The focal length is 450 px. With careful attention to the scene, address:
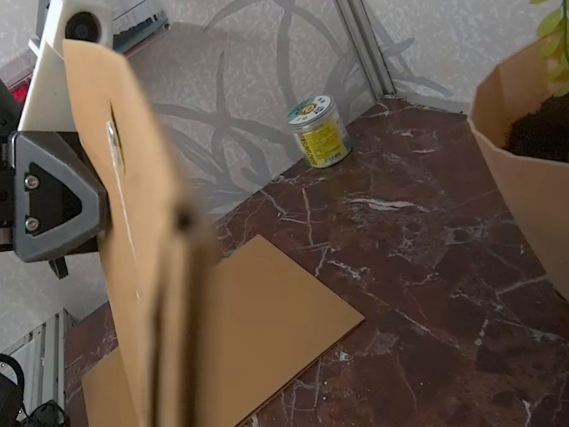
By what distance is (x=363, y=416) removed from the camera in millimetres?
465

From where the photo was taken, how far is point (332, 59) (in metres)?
0.880

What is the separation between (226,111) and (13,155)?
2.041ft

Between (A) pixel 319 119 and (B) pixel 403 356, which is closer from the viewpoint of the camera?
(B) pixel 403 356

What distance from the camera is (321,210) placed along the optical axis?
71.8 cm

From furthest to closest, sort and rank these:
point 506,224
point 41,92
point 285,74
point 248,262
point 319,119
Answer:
point 285,74 > point 319,119 > point 248,262 > point 506,224 > point 41,92

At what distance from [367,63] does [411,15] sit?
5.65 inches

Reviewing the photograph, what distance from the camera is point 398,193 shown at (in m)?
0.677

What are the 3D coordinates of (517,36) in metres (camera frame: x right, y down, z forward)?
(0.279, -0.210, 0.647)

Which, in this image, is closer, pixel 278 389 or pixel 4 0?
pixel 278 389

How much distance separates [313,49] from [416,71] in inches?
6.92

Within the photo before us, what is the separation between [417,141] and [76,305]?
647mm

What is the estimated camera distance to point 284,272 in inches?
25.34

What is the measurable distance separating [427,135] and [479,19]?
0.523 feet

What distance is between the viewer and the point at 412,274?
564 mm

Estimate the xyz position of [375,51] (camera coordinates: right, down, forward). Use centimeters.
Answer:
(15.7, -27.8, 87.9)

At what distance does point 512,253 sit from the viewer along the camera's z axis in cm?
53.9

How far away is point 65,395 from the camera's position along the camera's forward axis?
0.636 metres

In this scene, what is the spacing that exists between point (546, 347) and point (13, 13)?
0.751m

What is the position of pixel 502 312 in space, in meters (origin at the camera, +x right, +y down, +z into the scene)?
(0.190, 0.082, 0.495)

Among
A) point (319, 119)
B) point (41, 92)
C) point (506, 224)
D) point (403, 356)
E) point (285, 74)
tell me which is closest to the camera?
point (41, 92)

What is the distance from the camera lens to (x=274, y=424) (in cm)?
48.7

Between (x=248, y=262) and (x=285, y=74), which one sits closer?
(x=248, y=262)
